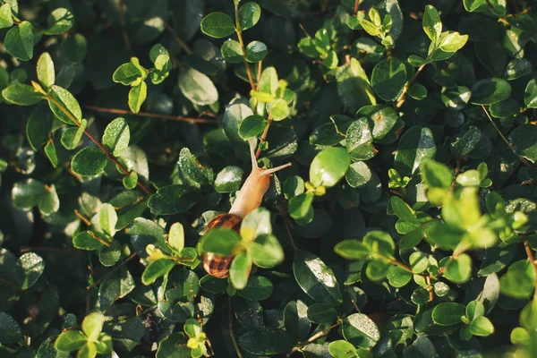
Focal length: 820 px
How much distance separates the camera from pixel (29,209)? In inches, please. Just the number.

15.8

how far away is the green leaf near (316,278) from the camera in this shot
In inches, please. Just the number.

13.8

How far into the scene is the snail near (239,211), counting from the camera? In inches, please. Just the number.

14.1

What's the distance to the brown branch near (150,115) from the camera position? In inches, please. Just the number.

15.6

between the snail shell near (220,260) and pixel (54,280) which is further from camera

pixel (54,280)

